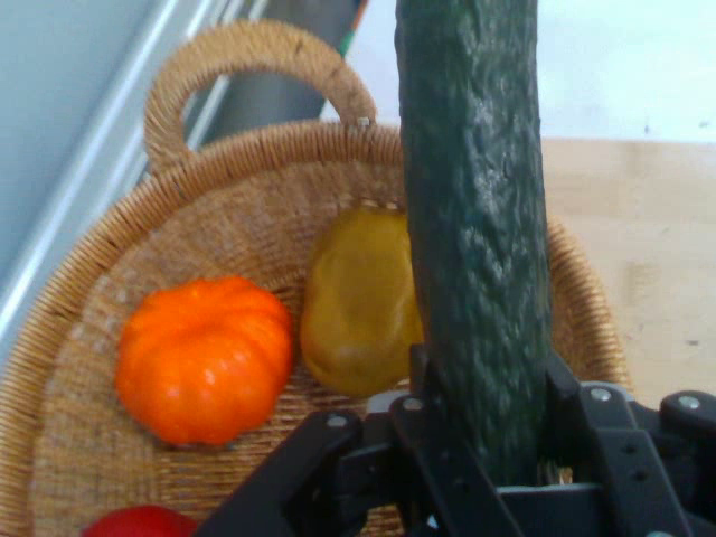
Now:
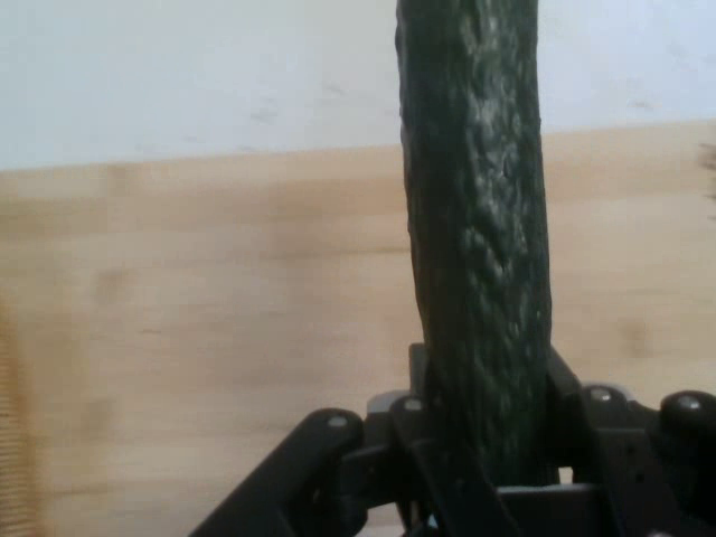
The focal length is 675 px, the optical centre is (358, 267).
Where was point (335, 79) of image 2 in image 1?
out of view
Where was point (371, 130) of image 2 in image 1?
out of view
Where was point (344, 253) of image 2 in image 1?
out of view
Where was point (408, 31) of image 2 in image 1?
moved
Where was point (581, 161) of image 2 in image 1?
out of view
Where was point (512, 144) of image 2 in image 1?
moved
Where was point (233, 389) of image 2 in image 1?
out of view
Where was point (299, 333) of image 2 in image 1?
out of view
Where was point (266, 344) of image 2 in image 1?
out of view
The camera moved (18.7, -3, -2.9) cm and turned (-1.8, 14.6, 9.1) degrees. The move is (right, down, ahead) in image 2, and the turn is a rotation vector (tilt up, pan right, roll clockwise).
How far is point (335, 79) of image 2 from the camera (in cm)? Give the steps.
Match in image 1: out of view, so can't triangulate
Depth ≈ 43.2 cm
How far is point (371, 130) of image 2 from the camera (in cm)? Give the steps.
Match in image 1: out of view, so can't triangulate
Depth ≈ 42.1 cm
